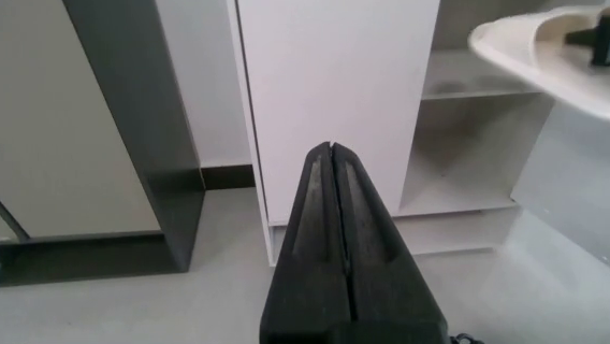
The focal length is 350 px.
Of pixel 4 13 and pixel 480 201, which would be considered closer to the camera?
pixel 4 13

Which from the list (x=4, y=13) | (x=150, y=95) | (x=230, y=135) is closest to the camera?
(x=4, y=13)

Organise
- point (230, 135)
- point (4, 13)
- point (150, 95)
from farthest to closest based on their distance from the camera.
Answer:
point (230, 135) → point (150, 95) → point (4, 13)

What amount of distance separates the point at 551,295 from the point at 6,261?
39.10 inches

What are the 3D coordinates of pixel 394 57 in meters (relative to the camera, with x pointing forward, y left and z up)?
(0.437, -0.112, 0.143)

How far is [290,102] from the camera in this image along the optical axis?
1.509 ft

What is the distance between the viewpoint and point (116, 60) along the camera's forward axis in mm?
447

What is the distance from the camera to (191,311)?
607mm

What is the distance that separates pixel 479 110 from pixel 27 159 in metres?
0.780

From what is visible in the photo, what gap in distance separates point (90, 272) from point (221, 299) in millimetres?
255

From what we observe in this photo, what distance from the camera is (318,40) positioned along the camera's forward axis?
16.29 inches

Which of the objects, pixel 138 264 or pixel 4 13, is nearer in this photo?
pixel 4 13

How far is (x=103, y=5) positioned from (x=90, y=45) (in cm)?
6.5

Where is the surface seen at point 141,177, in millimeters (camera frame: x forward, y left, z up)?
(513, 241, -9)

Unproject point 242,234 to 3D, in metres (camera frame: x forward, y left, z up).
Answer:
(0.734, 0.131, -0.132)

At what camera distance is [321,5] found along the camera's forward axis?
0.392 m

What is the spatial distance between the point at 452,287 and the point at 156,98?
611 mm

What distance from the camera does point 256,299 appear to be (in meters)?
0.620

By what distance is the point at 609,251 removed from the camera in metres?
0.513

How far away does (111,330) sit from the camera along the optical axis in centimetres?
58.3

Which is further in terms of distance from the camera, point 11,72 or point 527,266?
point 527,266

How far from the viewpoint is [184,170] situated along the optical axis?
27.37 inches

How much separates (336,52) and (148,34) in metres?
0.326
